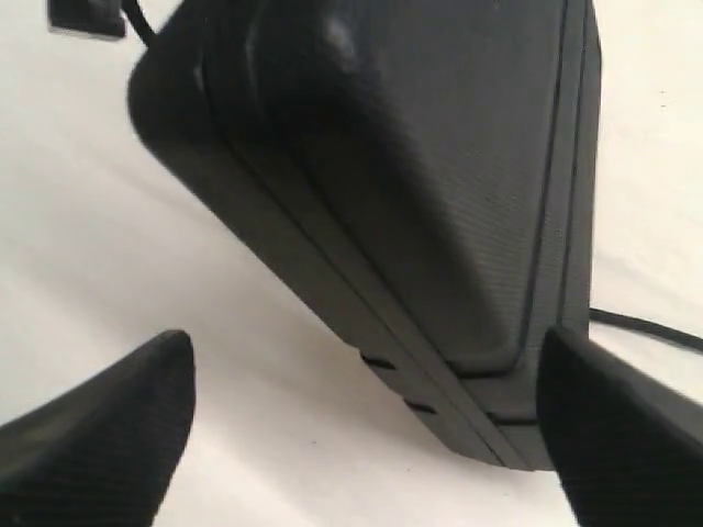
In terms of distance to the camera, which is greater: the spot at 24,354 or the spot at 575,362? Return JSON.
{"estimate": "spot at 24,354"}
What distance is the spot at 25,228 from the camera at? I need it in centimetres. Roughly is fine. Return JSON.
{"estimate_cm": 30}
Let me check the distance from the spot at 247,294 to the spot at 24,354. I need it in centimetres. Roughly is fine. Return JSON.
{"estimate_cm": 11}
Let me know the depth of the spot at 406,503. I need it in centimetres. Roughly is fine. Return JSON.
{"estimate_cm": 24}
